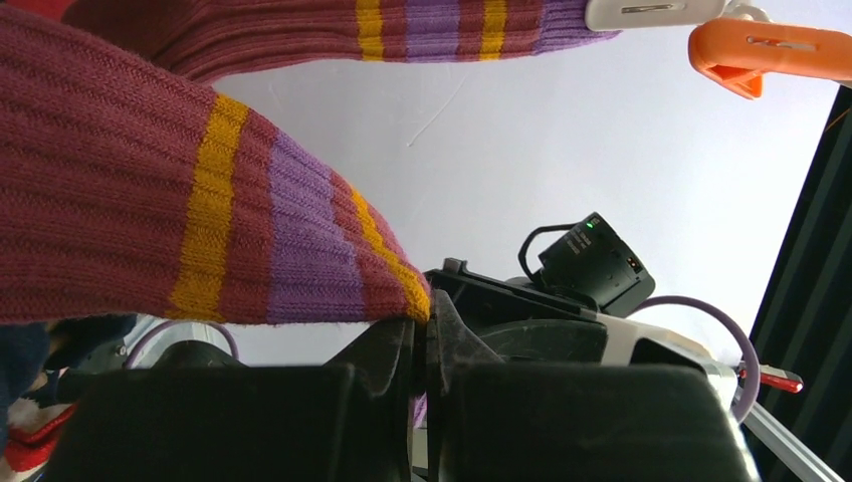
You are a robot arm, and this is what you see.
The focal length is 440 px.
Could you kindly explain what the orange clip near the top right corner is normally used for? A clip like that is normally used to hold fabric or other items in place, such as laundry on a line.
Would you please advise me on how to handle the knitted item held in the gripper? Grip it gently and avoid pulling hard, so that the knit doesn't stretch or snag.
By how much should the gripper move forward to bring its tips level with the orange clip peg at column 774, row 49 (centimeters)? 5.3cm
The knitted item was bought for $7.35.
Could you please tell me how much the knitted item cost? It cost $7.35.
Lateral offset direction of the purple ribbed cuff at column 309, row 241 relative to the TCP: left or right? Left
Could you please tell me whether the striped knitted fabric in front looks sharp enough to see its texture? Yes, the fabric is sharp enough for its ribbed knit texture to be seen clearly.
